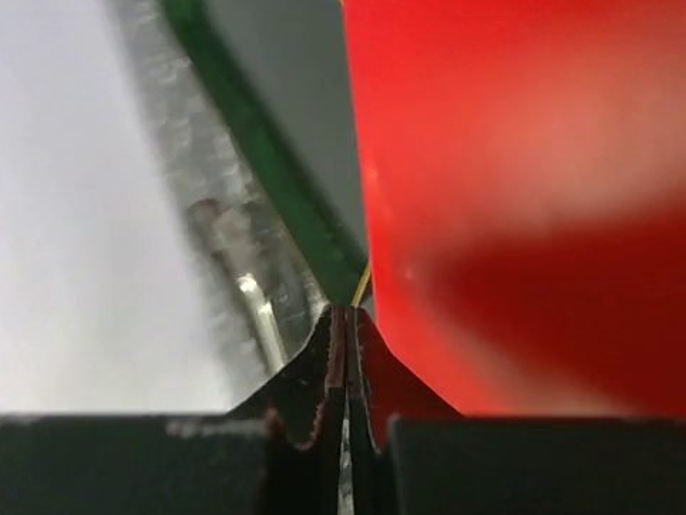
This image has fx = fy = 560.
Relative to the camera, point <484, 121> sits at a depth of 11.1 cm.
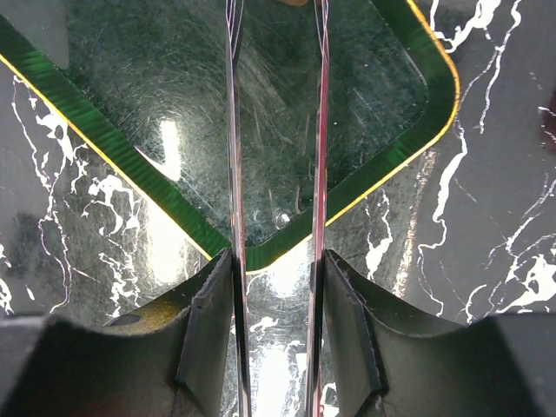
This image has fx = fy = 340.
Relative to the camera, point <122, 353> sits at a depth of 4.5 cm.
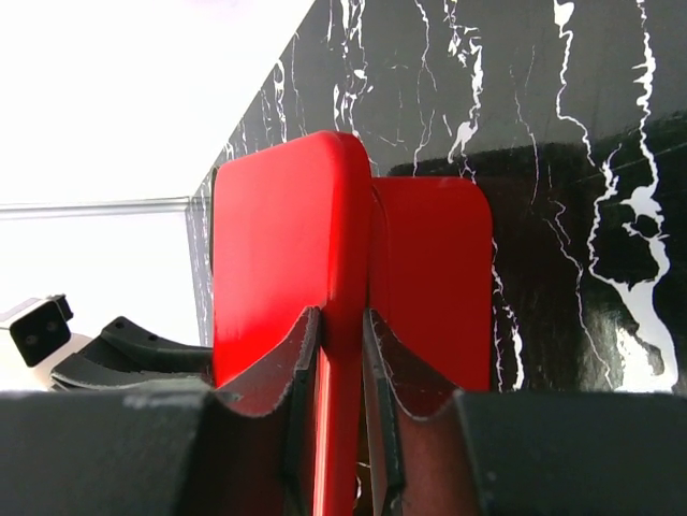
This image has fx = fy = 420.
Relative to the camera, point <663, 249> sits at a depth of 12.1 cm.
